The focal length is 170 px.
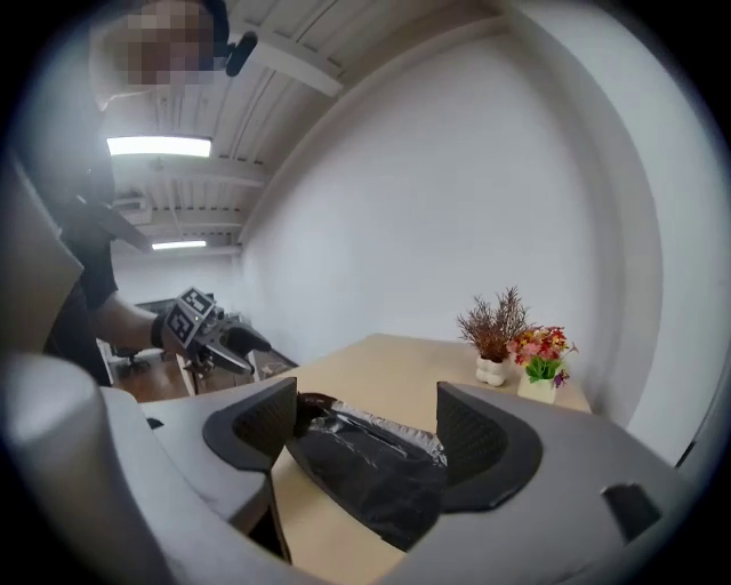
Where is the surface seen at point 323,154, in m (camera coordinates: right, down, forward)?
(-0.405, -1.286, 1.326)

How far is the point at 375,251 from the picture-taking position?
1.112m

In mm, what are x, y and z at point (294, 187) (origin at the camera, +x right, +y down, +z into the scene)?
(-835, -1198, 1700)

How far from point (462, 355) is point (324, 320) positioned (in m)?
1.206

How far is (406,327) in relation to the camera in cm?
102.3

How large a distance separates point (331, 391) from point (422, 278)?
0.714 meters

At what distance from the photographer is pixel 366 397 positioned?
0.483 meters

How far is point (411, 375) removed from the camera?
577mm

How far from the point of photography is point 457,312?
0.819 meters

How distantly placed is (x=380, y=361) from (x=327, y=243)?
3.523 ft

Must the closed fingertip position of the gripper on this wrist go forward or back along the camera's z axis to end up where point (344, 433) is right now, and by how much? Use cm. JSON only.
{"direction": "forward", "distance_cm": 22.9}

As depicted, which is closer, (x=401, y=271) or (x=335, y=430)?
(x=335, y=430)

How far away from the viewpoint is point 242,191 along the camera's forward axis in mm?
2415

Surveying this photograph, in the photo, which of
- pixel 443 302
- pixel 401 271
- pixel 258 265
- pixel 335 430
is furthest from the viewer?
pixel 258 265

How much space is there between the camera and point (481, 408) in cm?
4.9

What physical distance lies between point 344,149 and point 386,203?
712 mm

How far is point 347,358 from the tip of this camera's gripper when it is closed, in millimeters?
741

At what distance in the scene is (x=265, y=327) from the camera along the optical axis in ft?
9.028

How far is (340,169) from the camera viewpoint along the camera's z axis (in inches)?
47.83

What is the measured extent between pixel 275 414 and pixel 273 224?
2.602 meters

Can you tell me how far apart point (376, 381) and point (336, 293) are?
94.0 centimetres

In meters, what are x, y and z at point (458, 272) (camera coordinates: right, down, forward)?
(0.455, -0.102, 0.798)

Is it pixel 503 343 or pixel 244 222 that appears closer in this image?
pixel 503 343

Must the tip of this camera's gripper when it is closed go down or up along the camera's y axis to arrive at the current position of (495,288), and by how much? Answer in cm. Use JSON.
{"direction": "up", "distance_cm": 7.4}

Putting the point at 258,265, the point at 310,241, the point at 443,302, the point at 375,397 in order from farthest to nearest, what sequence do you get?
the point at 258,265 → the point at 310,241 → the point at 443,302 → the point at 375,397

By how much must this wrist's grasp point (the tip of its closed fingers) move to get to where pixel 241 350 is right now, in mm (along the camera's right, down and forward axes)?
(-267, 72, 210)

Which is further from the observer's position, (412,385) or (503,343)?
(412,385)
